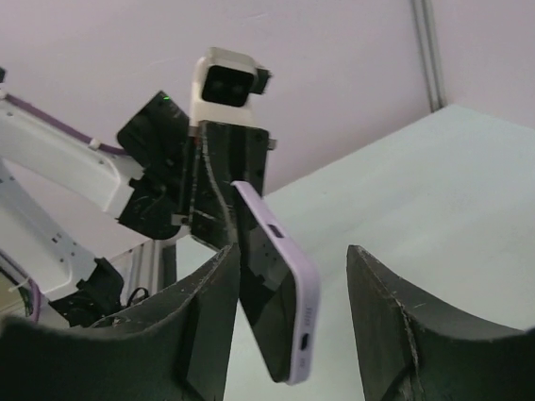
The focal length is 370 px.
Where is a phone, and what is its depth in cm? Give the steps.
Location: (279, 290)
Edges: (275, 216), (286, 382)
Span in pixels = √((286 − 275)² + (382 − 216)²) = 166 px
True span ≈ 9.3 cm
Distance from the camera = focal length × true span / span in pixels = 370 × 9.3 / 166 = 20.7 cm
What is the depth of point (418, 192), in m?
0.630
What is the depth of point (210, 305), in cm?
9.9
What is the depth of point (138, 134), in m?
0.374
